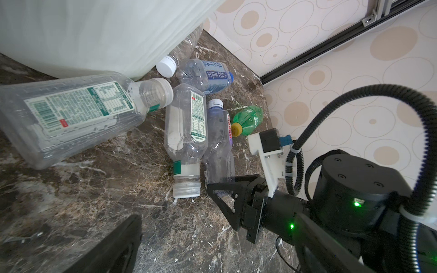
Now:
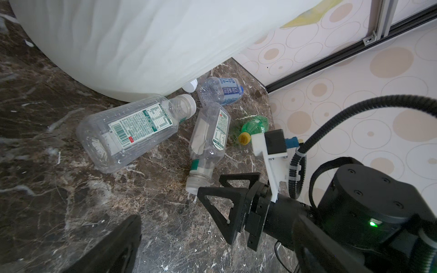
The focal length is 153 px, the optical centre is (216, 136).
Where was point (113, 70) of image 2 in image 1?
[35, 30]
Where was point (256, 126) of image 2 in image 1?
[248, 116]
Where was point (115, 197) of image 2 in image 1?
[60, 202]
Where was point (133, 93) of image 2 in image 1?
[80, 69]
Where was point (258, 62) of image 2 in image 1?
[250, 50]
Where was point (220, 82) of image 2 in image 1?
[203, 65]
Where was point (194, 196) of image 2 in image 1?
[175, 196]
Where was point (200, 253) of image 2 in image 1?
[182, 263]
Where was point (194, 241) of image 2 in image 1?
[174, 250]
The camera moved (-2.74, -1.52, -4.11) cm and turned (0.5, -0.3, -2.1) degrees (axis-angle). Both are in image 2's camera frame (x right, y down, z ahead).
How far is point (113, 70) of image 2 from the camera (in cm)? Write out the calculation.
In image 1: (35, 30)
Lens distortion: small, but non-square pixels can throw off triangulation
Estimated depth: about 16.0 cm
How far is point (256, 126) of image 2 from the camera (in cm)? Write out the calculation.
In image 1: (248, 116)
Lens distortion: small
Corrected for the turn = (248, 116) rotated by (-0.5, 0.3, 2.1) degrees = (249, 119)
Disparity in x = 249 - 256 = -7 px, too small to triangulate
Estimated depth: about 43.6 cm
